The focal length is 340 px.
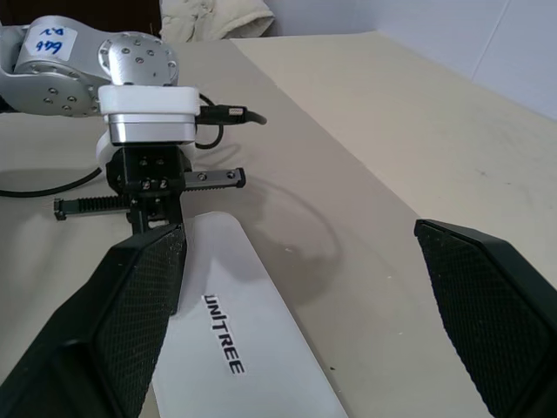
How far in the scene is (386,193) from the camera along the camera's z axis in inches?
14.69

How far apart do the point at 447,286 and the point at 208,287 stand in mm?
198

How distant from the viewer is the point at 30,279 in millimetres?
260

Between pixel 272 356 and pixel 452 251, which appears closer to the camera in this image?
pixel 452 251

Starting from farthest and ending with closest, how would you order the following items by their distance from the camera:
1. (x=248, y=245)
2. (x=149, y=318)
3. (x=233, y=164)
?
(x=233, y=164), (x=248, y=245), (x=149, y=318)

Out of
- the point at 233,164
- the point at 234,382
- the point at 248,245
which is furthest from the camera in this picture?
the point at 233,164

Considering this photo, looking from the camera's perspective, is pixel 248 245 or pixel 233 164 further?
pixel 233 164

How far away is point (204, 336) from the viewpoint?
227 millimetres

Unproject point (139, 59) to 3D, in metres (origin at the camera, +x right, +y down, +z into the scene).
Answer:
(-0.094, -0.105, 0.240)

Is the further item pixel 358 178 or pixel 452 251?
pixel 358 178

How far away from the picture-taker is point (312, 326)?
238 millimetres

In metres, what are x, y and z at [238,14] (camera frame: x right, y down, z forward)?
(-0.107, -0.586, 1.031)

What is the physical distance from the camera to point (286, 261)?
0.921ft

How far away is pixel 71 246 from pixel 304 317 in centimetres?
20.0

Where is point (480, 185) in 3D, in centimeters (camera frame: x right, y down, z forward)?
(24.4, -2.7, 40.0)

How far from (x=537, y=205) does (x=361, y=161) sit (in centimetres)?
19.8

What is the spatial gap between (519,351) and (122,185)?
0.218 metres

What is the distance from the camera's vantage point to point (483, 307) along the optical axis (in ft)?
0.234

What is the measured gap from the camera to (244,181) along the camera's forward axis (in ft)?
0.884

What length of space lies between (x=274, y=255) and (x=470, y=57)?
627mm

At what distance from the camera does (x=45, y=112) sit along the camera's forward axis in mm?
257

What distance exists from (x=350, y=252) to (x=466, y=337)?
21.8 cm

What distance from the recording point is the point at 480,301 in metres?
0.072
